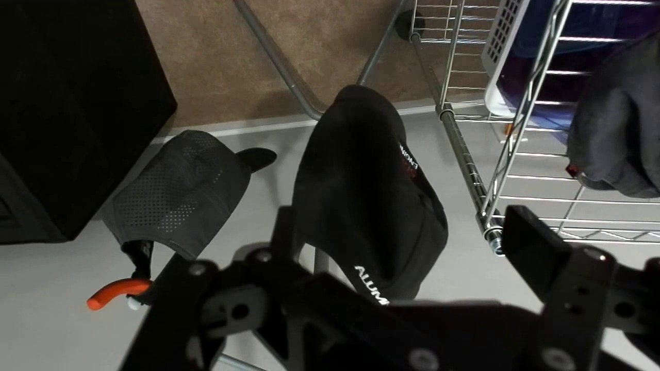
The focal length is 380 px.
[request] Which is the closer of the two, the point at (109, 275) or the point at (623, 68)?
[reply] point at (623, 68)
[request] Figure out whether the point at (476, 248) or the point at (378, 301) is nearer the camera.
[reply] point at (378, 301)
[request] need distance the point at (178, 163) to the point at (109, 275)
Report lengths in centimeters. Just the number.
[reply] 71.9
[request] Tell me how far it is between the point at (623, 68) and the point at (91, 48). Report lengths in centimeters. Just the number.
[reply] 115.9
[request] From where this photo was taken, how far away is the point at (91, 48)? Report lengths in centimeters. Just the number.
[reply] 101.0
[request] I'd like to know the distance between the point at (185, 85) and the point at (476, 248). Report lengths in centimeters. Just the number.
[reply] 113.2
[request] How much further away from here is the point at (185, 85) than the point at (178, 163)? Report lengths in centimeters. Just the number.
[reply] 97.4
